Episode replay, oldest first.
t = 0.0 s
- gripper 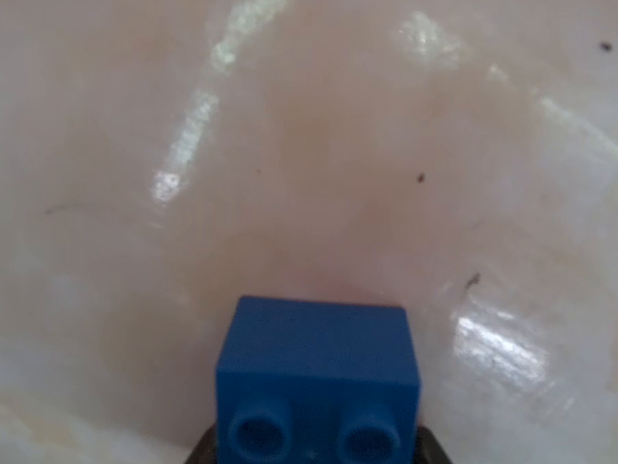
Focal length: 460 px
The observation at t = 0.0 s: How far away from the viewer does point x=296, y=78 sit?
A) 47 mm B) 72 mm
B)
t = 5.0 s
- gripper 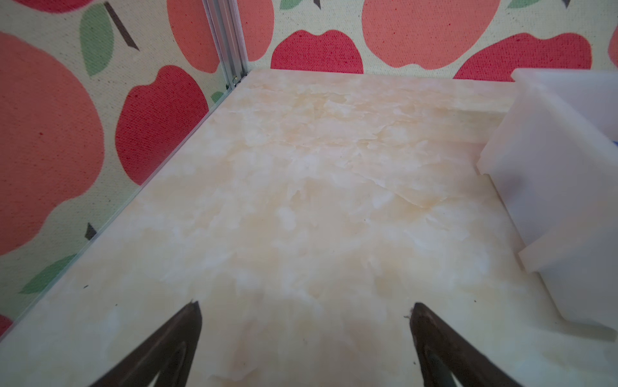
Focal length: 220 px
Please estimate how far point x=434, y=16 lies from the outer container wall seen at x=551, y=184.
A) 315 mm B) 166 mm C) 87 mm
A)
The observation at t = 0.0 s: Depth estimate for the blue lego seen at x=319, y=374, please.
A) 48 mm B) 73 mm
B)
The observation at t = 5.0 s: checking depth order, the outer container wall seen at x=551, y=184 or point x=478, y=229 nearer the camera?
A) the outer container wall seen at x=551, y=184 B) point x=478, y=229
A)
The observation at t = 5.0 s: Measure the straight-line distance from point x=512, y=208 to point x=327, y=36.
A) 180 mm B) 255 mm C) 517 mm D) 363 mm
D)
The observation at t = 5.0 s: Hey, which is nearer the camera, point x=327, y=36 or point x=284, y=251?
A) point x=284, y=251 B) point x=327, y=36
A)
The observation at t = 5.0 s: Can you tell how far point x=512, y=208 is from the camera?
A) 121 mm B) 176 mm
B)
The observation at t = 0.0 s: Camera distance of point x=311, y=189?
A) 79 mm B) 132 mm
A)
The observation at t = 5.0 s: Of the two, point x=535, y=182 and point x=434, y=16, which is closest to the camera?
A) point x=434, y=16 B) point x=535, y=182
B)
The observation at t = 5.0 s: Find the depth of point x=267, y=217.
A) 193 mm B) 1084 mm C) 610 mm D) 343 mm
A)
